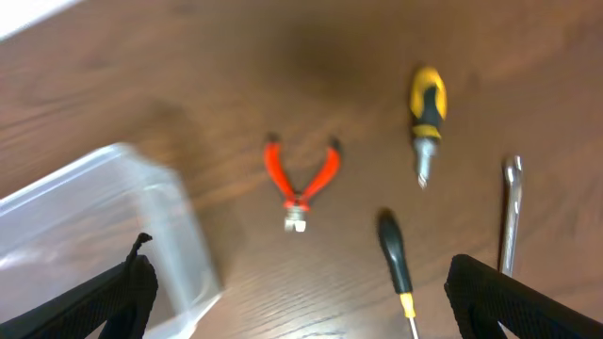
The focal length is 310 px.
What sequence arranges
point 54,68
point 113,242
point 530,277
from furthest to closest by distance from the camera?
point 54,68 > point 113,242 > point 530,277

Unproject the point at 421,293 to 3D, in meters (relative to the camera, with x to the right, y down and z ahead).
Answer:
(0.125, 0.127, 0.309)

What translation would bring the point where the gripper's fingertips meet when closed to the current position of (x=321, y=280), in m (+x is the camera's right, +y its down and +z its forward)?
(0.025, 0.084, 0.229)

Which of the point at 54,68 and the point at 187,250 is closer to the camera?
the point at 187,250

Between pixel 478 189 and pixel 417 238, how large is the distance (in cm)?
8.0

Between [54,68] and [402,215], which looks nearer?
[402,215]

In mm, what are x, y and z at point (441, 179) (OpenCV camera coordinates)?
(149, 12, 318)

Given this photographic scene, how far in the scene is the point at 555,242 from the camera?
297 mm

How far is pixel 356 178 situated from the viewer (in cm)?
33.0

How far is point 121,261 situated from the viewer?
0.36 m

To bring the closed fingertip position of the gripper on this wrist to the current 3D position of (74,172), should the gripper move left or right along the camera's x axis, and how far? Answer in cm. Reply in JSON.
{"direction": "left", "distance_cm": 20.0}

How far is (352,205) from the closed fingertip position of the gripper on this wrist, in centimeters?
24.0

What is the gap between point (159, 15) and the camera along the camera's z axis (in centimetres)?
38.3

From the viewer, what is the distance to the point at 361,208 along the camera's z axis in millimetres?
326

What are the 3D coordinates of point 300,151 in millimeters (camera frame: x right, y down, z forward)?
(2, -19, 341)

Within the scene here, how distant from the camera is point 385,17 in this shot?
1.127 feet

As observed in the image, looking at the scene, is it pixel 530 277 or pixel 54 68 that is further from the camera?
pixel 54 68

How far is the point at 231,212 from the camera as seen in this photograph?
0.34 m

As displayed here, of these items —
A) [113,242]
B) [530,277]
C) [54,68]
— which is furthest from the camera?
[54,68]

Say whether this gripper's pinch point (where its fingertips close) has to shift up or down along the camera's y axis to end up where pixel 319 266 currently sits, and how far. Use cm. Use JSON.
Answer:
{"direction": "down", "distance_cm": 7.0}

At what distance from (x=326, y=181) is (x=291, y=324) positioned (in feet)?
0.51

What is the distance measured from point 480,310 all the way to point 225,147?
0.31m

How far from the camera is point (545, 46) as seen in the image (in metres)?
0.32

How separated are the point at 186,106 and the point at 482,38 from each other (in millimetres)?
343

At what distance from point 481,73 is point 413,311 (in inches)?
10.18

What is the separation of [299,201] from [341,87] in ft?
0.45

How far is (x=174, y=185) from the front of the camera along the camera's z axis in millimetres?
357
